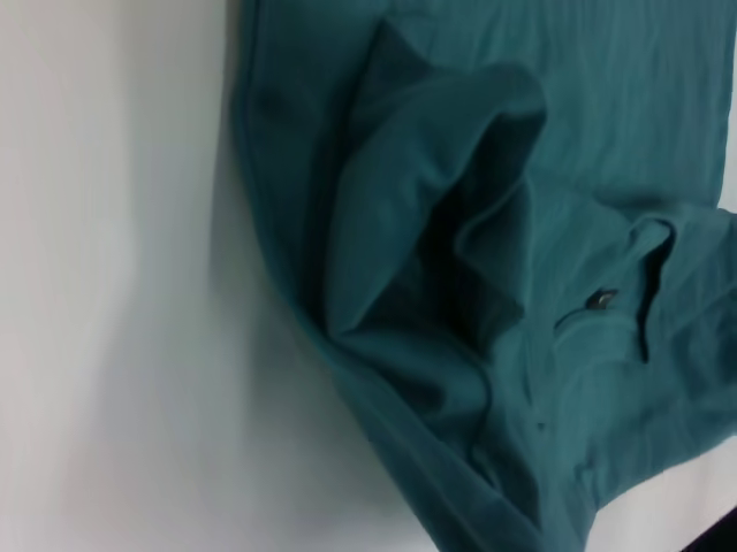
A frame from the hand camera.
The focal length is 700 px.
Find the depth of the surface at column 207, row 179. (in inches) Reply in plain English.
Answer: The surface at column 207, row 179 sits 7.9 in from the camera.
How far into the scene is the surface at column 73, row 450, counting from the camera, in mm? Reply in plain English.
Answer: The range from the camera to the surface at column 73, row 450 is 175 mm.
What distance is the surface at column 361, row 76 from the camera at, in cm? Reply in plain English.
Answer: The surface at column 361, row 76 lies at roughly 23.8 cm from the camera.
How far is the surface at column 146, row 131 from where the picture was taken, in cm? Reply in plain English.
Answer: The z-distance from the camera to the surface at column 146, row 131 is 18.3 cm.
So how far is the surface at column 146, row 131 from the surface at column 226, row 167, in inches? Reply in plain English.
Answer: The distance of the surface at column 146, row 131 from the surface at column 226, row 167 is about 1.1 in.
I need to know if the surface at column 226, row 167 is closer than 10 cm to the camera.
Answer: No.
